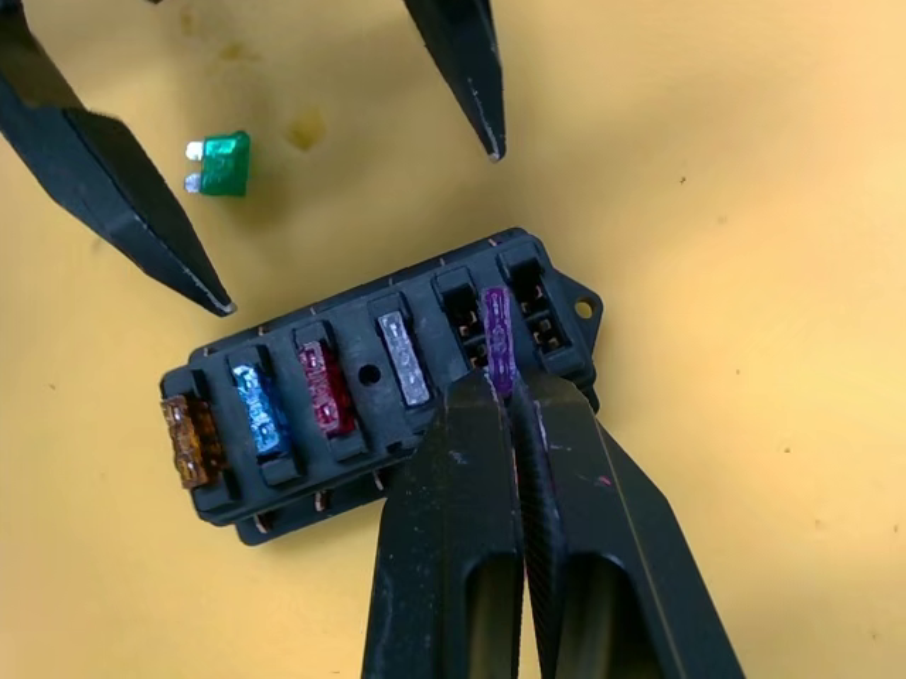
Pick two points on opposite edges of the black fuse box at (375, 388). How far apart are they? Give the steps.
True size ≈ 9.5 cm
Opposite edges: (217, 450), (600, 303)
Size in the image = √((600 − 217)² + (450 − 303)²) = 410 px
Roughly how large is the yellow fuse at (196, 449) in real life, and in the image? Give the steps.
True size ≈ 1.9 cm
Opposite edges: (184, 395), (204, 483)
Size in the image = √((204 − 184)² + (483 − 395)²) = 90 px
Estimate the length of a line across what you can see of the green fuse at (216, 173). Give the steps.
True size ≈ 1.7 cm
Opposite edges: (216, 195), (218, 137)
Size in the image = √((218 − 216)² + (195 − 137)²) = 58 px
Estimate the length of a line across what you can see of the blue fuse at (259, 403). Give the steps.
True size ≈ 2.0 cm
Opposite edges: (248, 364), (275, 455)
Size in the image = √((275 − 248)² + (455 − 364)²) = 95 px
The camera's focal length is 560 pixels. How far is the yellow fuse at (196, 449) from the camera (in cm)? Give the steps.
Distance = focal length × true size ÷ size in the image = 560 × 1.9 ÷ 90 = 11.8 cm
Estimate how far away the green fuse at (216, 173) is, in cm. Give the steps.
Distance = focal length × true size ÷ size in the image = 560 × 1.7 ÷ 58 = 16.4 cm
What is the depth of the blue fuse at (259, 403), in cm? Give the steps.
Distance = focal length × true size ÷ size in the image = 560 × 2.0 ÷ 95 = 11.8 cm
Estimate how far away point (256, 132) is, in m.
0.160
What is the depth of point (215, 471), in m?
0.114
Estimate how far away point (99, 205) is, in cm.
11.1
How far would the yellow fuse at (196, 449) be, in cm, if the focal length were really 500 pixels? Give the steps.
Distance = focal length × true size ÷ size in the image = 500 × 1.9 ÷ 90 = 10.6 cm
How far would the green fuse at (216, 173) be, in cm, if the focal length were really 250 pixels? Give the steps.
Distance = focal length × true size ÷ size in the image = 250 × 1.7 ÷ 58 = 7.3 cm
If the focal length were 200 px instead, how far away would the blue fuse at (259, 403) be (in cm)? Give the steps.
Distance = focal length × true size ÷ size in the image = 200 × 2.0 ÷ 95 = 4.2 cm
